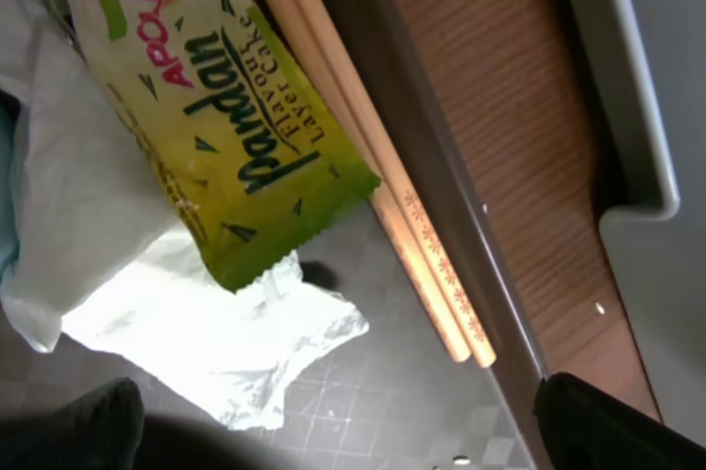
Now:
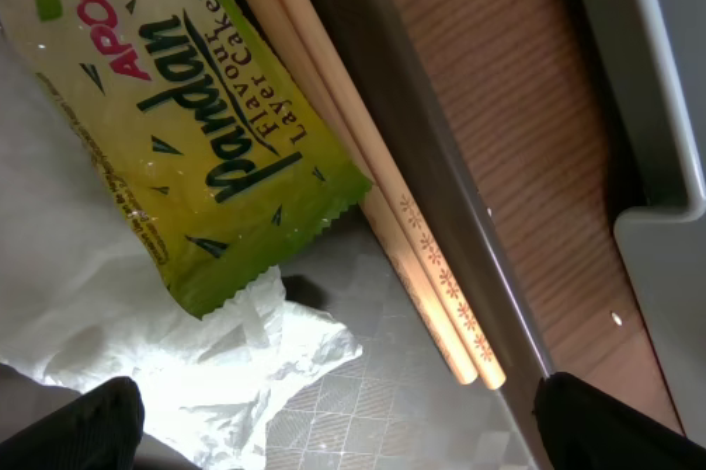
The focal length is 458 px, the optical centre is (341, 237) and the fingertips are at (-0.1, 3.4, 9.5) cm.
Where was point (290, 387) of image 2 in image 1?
[305, 358]
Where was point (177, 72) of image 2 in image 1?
[215, 80]
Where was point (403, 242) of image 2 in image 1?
[406, 232]
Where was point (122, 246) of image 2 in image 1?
[170, 230]
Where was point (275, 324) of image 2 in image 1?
[294, 301]
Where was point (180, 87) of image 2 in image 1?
[217, 94]
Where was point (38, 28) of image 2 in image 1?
[109, 47]
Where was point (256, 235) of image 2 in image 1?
[279, 223]
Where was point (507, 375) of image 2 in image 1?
[497, 355]
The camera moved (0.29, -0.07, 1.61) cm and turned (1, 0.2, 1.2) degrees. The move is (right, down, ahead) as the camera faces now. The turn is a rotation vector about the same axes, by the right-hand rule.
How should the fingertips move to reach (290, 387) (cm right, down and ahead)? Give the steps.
Match in image 1: (305, 358)
Lens distortion: small
Without the rotation = (305, 358) rotated by (-1, -0.2, -1.2) degrees = (306, 367)
Disparity in y = 367 - 387 = -20 px
Pixels from centre = 367 - 237 = 130 px
Depth = (focal length * move down - pixels from centre * move ahead) / disparity = (458 * (-0.07) - 130 * 1.61) / (-20) = (-32.06 - 209.3) / (-20) = -241.36 / (-20) = 12.1 cm
Right of the camera = (x - centre x) * depth / focal length = (290 - 341) * 12.1 / 458 = -1.3 cm
Down from the camera = (y - centre y) * depth / focal length = (387 - 237) * 12.1 / 458 = 4.0 cm
Offset = (right, down, depth) - fingertips = (-1.3, 4.0, 12.1) - (-0.1, 3.4, 9.5) = (-1.2, 0.6, 2.6) cm
Between the fingers? no
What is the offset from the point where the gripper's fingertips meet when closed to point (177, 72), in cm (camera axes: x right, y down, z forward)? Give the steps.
Match in image 1: (215, 80)
Lens distortion: small
Without the rotation = (215, 80) rotated by (-1, -0.2, -1.2) degrees = (211, 91)
Disparity in x = 211 - 177 = 34 px
Pixels from centre = 211 - 341 = -130 px
Depth = (focal length * move right - pixels from centre * move ahead) / disparity = (458 * 0.29 - (-130) * 1.61) / 34 = (132.82 - (-209.3)) / 34 = 342.12 / 34 = 10.1 cm
Right of the camera = (x - centre x) * depth / focal length = (177 - 341) * 10.1 / 458 = -3.6 cm
Down from the camera = (y - centre y) * depth / focal length = (72 - 237) * 10.1 / 458 = -3.6 cm
Offset = (right, down, depth) - fingertips = (-3.6, -3.6, 10.1) - (-0.1, 3.4, 9.5) = (-3.5, -7.0, 0.6) cm
Between the fingers? no
